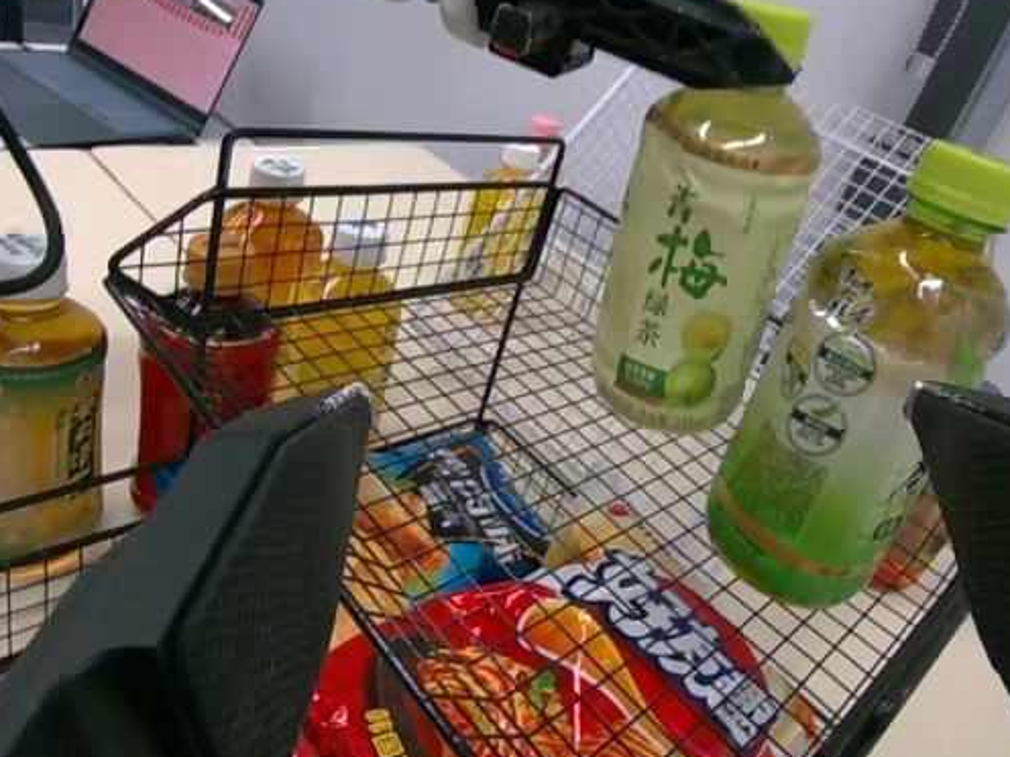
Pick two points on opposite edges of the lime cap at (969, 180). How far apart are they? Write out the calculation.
Physical span ≈ 1.7 cm
Endpoints: (956, 214), (980, 154)
Span in pixels = √((980 - 956)² + (214 - 154)²) = 65 px
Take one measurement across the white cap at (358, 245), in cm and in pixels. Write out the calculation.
Physical span ≈ 2.5 cm
Endpoints: (332, 245), (383, 245)
Span in pixels = 383 - 332 = 51 px
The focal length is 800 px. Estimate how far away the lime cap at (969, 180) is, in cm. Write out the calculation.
Depth = focal length · physical span / span in pixels = 800 · 1.7 / 65 = 20.9 cm
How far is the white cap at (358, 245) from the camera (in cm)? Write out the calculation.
Depth = focal length · physical span / span in pixels = 800 · 2.5 / 51 = 39.2 cm
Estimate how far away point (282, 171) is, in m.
0.422
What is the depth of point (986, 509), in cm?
8.6
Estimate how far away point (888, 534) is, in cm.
25.7
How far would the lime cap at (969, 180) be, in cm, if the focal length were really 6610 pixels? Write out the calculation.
Depth = focal length · physical span / span in pixels = 6610 · 1.7 / 65 = 172.9 cm
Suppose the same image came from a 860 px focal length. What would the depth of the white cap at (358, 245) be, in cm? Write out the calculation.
Depth = focal length · physical span / span in pixels = 860 · 2.5 / 51 = 42.2 cm
